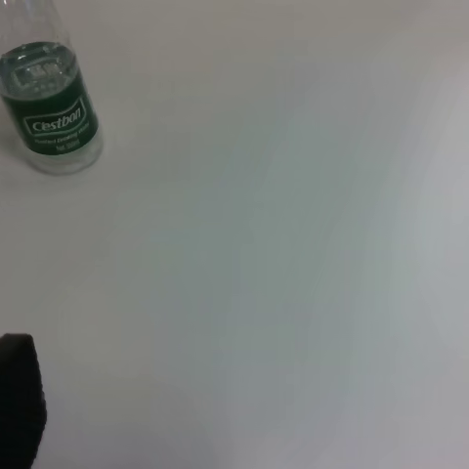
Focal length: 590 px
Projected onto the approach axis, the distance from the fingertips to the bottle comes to 25.2 cm.
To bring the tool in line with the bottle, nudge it left.
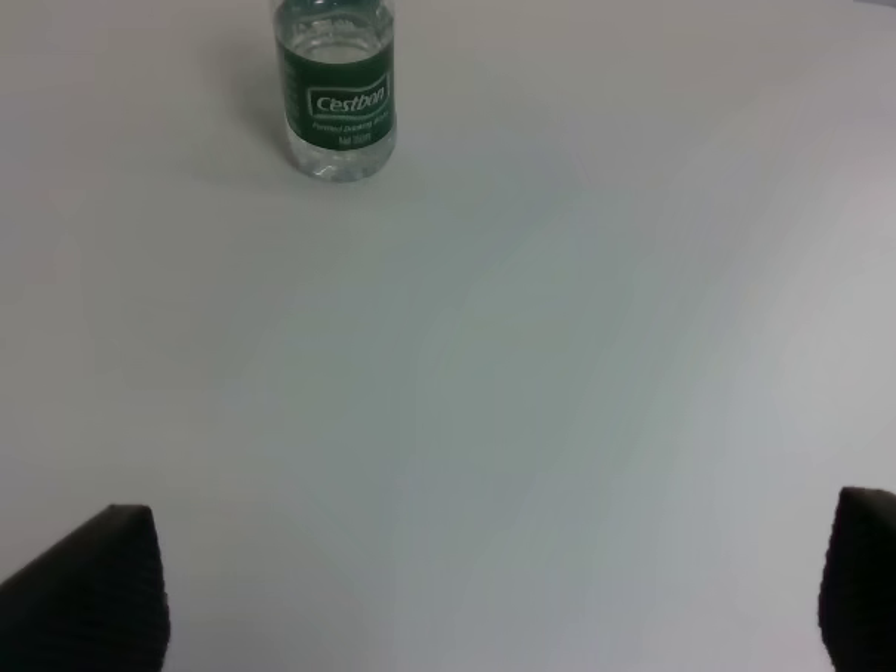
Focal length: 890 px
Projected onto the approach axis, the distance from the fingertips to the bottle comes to 31.9 cm.
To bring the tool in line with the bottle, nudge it left.
